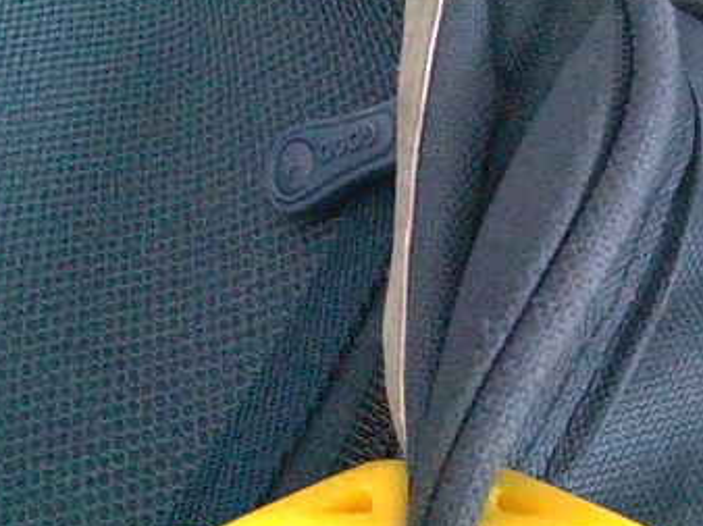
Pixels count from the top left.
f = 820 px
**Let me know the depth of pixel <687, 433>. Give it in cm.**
9.9 centimetres

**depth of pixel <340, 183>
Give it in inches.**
4.9 inches

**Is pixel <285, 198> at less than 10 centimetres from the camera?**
no

